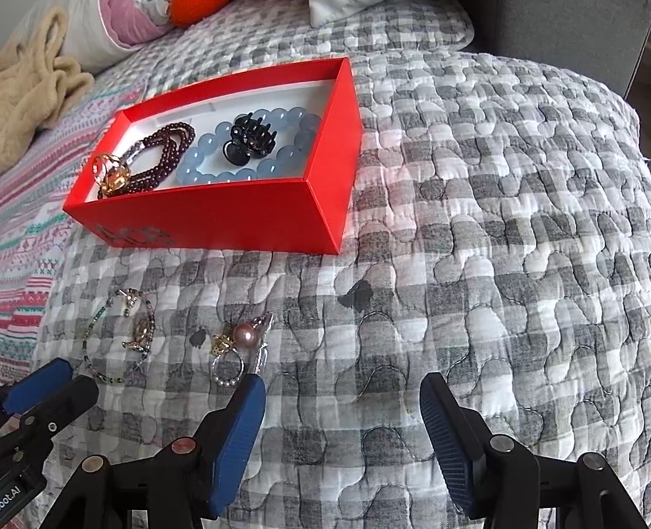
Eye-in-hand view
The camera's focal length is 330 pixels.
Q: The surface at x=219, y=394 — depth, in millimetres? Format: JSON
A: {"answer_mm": 145}
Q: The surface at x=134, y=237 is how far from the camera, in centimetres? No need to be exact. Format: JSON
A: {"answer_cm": 19}
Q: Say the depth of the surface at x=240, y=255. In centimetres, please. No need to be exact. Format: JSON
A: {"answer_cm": 18}
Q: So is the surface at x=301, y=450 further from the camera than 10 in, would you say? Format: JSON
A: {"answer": false}
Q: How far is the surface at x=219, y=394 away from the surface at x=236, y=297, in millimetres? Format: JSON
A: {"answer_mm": 51}
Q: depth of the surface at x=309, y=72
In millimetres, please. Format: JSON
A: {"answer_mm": 165}
